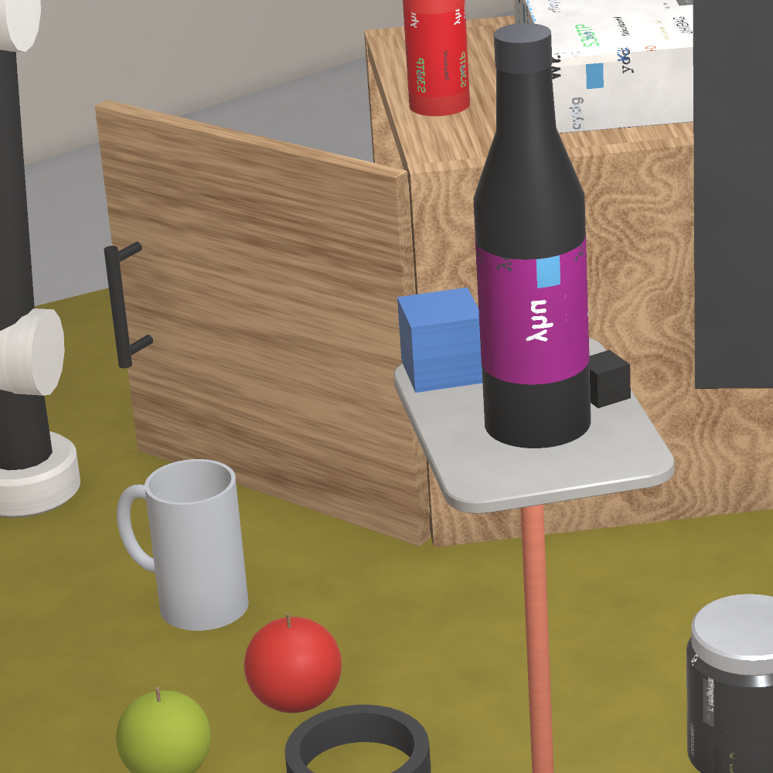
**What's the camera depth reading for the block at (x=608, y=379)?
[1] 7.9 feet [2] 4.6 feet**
2

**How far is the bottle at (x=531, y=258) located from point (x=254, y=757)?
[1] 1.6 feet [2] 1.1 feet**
1

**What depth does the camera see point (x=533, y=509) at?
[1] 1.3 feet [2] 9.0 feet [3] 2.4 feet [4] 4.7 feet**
4

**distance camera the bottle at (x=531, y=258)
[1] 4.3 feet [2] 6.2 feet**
1

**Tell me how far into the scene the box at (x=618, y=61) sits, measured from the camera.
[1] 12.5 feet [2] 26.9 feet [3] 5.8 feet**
3

